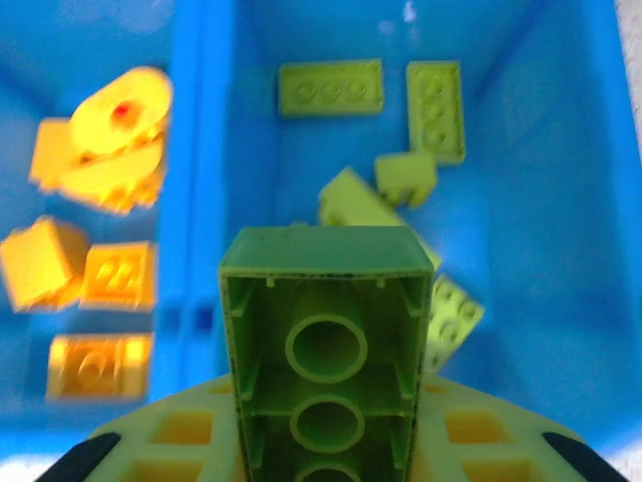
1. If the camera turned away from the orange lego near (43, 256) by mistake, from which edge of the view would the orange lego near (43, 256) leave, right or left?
left
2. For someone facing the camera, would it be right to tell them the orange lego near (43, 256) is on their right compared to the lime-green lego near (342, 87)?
yes
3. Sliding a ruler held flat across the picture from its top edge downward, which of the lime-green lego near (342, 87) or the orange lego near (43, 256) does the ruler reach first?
the lime-green lego
